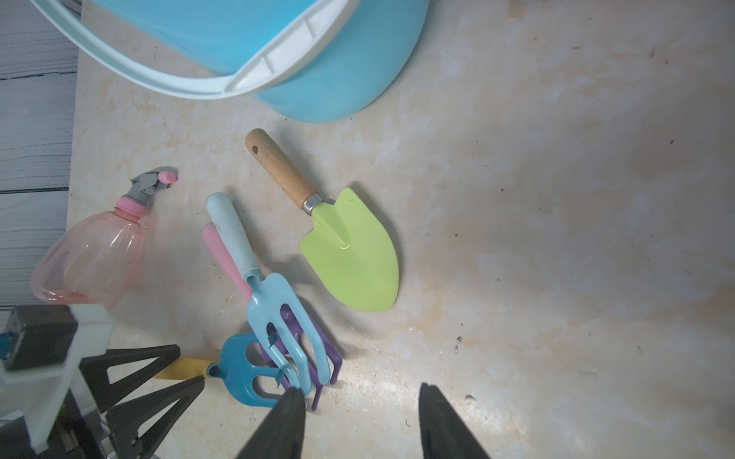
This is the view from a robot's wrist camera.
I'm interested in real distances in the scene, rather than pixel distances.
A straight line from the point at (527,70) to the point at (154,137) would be 45.2 centimeters long.
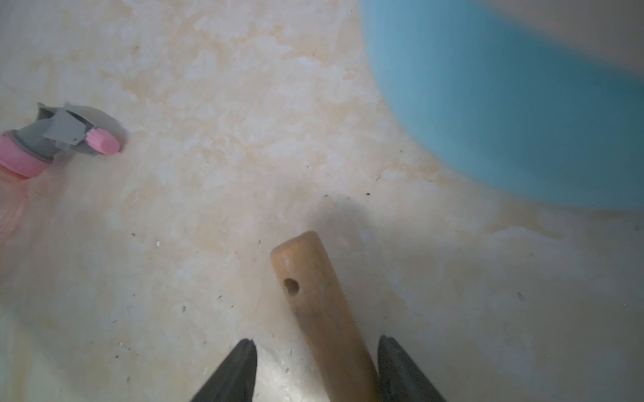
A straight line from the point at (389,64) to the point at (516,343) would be 13.8 centimeters long.
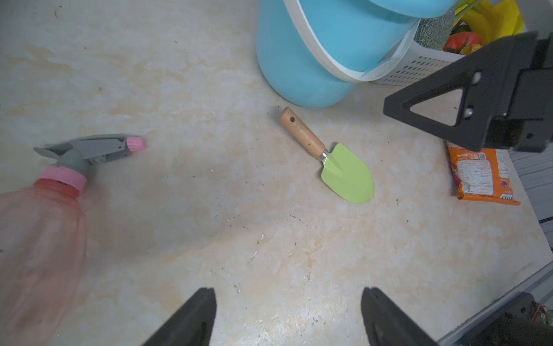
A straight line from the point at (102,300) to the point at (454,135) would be 33.6 centimeters long.
